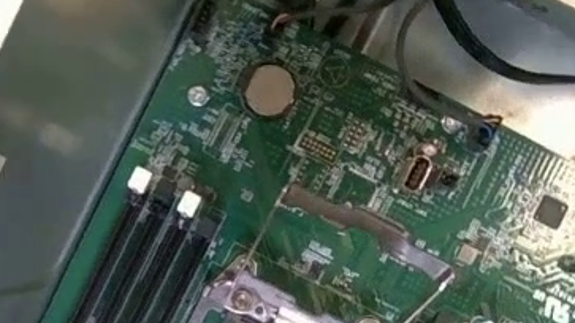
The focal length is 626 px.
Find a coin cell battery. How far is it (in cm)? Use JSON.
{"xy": [268, 88], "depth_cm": 24.3}
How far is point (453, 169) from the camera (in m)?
0.244
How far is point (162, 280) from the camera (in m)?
0.249
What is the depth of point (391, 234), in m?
0.191
